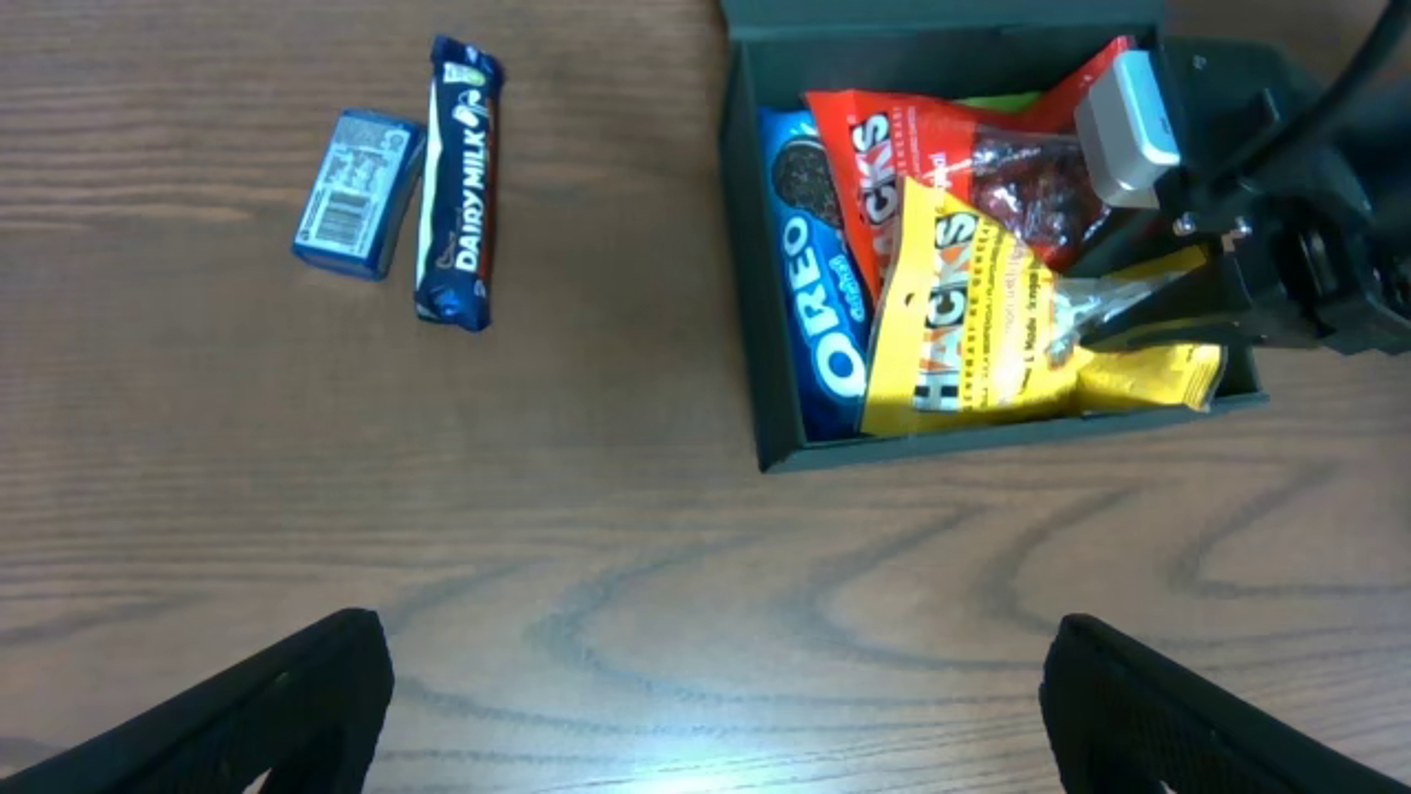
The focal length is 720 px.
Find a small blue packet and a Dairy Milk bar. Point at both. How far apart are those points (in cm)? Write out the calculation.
Small blue packet: at (360, 197), depth ≈ 33.6 cm
Dairy Milk bar: at (459, 181), depth ≈ 33.9 cm
Offset in the image plane ≈ 4.7 cm
Depth offset = 33.9 − 33.6 = 0.3 cm
Distance = √(offset in the image plane² + depth offset²) = √(4.7² + 0.3²) = 4.7 cm
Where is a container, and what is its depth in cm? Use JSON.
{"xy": [766, 331], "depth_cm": 31.0}
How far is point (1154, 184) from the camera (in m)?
0.210
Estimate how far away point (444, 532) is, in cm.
33.1
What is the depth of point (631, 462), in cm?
34.4
